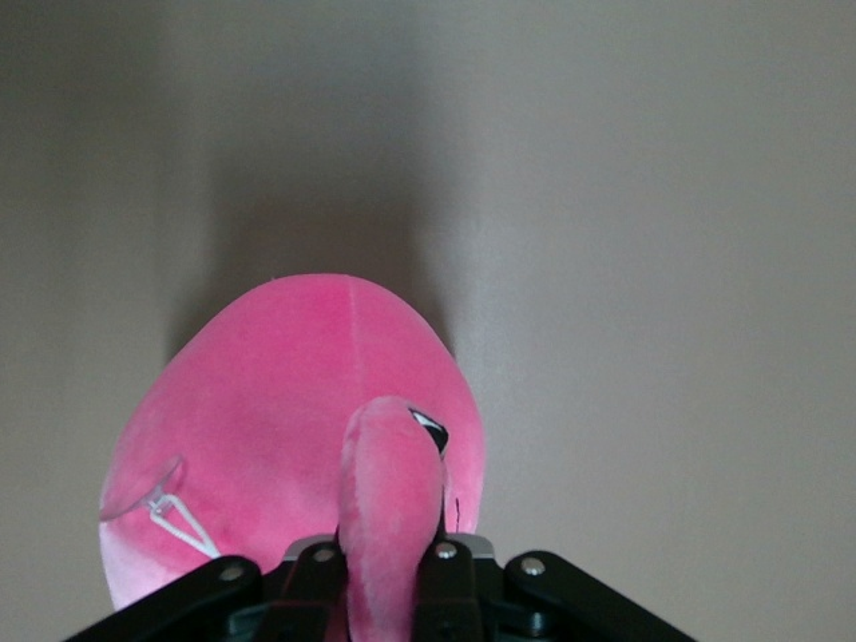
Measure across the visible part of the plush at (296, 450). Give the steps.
Real size ≈ 13.7 cm
Edges: (126, 426), (482, 477)
Size in pixels = √((482 - 126)² + (477 - 426)²) = 360 px
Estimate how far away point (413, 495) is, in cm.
12.6
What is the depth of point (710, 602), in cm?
32.7
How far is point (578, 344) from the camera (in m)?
0.30
